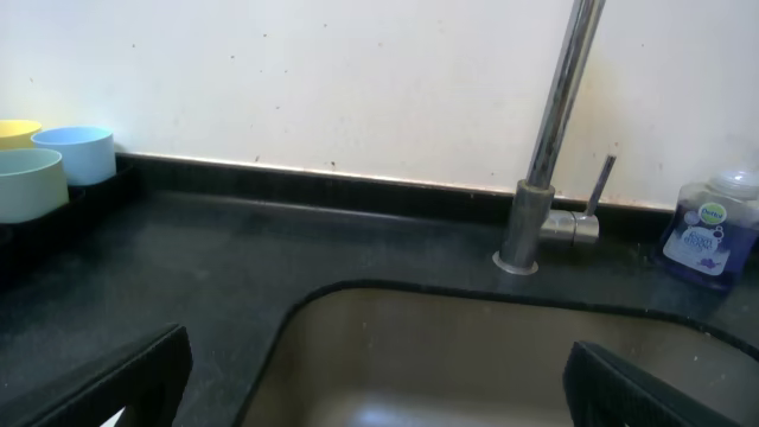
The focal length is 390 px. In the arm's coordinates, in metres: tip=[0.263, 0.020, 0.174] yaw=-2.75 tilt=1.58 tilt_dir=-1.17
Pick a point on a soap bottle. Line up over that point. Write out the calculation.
Soap bottle: at (708, 233)
Where the gripper would land: below the picture
Gap right in the picture ≈ 0.326 m
Gap up in the picture ≈ 0.265 m
Picture right, in the arm's axes = (cos(yaw), sin(yaw)) = (cos(-2.75), sin(-2.75)) = (-0.924, -0.382)
Picture up, in the arm's axes = (-sin(yaw), cos(yaw)) = (0.382, -0.924)
Move = gap right × picture right + gap up × picture up = 0.326 × (-0.924, -0.382) + 0.265 × (0.382, -0.924) = (-0.200, -0.369) m
New position = tip + move = (0.263, 0.020) + (-0.200, -0.369) = (0.063, -0.349) m
Length of the move = √((-0.200)² + (-0.369)²) = 0.420 m
Already lined up (within 0.02 m)? 0.420 ≥ 0.02, so no
